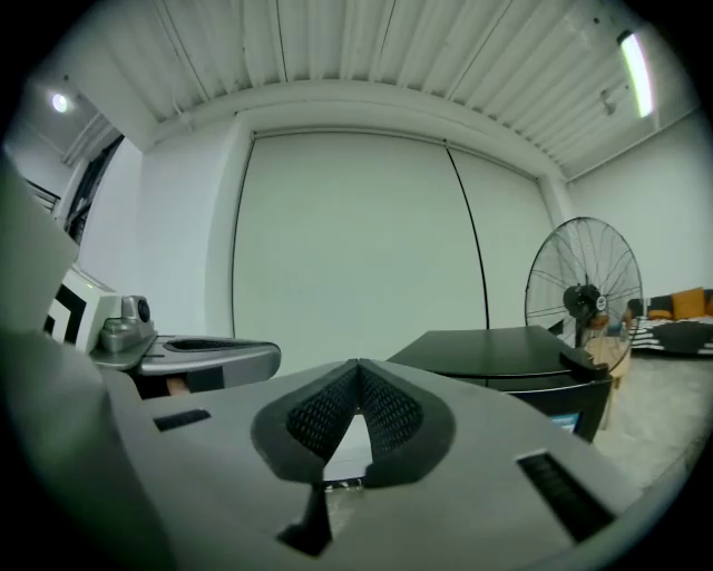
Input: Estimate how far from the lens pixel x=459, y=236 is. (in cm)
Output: 115.9 centimetres
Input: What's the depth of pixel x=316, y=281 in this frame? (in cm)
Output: 98.1 centimetres
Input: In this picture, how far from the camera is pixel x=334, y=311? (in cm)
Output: 97.3 centimetres
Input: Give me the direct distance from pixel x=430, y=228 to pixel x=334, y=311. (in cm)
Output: 87.3 centimetres
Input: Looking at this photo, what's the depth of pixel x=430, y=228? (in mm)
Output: 1131 millimetres
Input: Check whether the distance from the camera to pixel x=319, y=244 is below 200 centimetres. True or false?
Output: True
